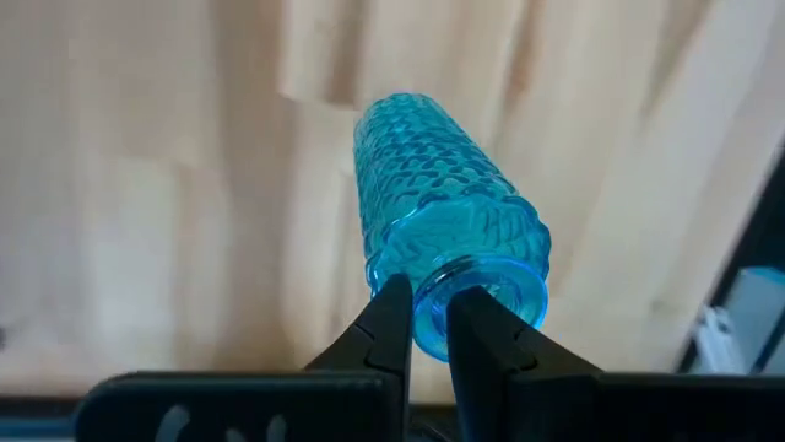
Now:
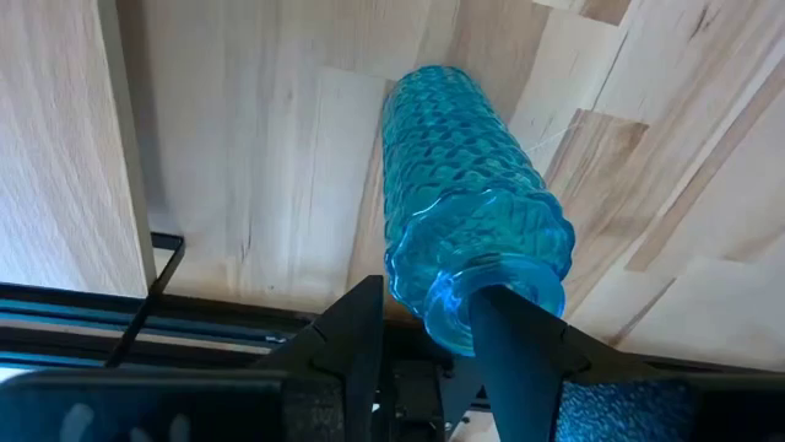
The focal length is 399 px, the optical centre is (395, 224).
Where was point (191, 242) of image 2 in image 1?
[17, 331]
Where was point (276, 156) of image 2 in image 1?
[89, 237]
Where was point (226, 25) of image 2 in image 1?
[27, 129]
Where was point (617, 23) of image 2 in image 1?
[355, 106]
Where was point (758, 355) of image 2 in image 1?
hidden
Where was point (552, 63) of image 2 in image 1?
[313, 139]
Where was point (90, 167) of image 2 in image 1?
out of view
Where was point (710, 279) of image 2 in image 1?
hidden
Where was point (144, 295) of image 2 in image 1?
out of view
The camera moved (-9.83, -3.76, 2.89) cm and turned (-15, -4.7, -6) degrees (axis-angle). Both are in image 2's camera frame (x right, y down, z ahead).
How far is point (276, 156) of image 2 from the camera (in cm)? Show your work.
Match in image 1: (89, 237)
Lens distortion: small
Without the rotation = (89, 237) rotated by (15, 4.7, 6) degrees = (134, 103)
Parallax in x = 134 - 276 = -142 px
Pixels from centre = 134 - 395 = -261 px
Depth = (focal length × move right - pixels from centre × move ahead) / parallax = (399 × (-9.83) - (-261) × 2.89) / (-142) = (-3922.17 - (-754.29)) / (-142) = -3167.88 / (-142) = 22.3 cm
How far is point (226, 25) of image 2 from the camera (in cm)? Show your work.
Match in image 1: (27, 129)
Lens distortion: small
Without the rotation = (27, 129) rotated by (15, 4.7, 6) degrees = (64, -20)
Parallax in x = 64 - 226 = -162 px
Pixels from centre = 64 - 395 = -331 px
Depth = (focal length × move right - pixels from centre × move ahead) / parallax = (399 × (-9.83) - (-331) × 2.89) / (-162) = (-3922.17 - (-956.59)) / (-162) = -2965.58 / (-162) = 18.3 cm
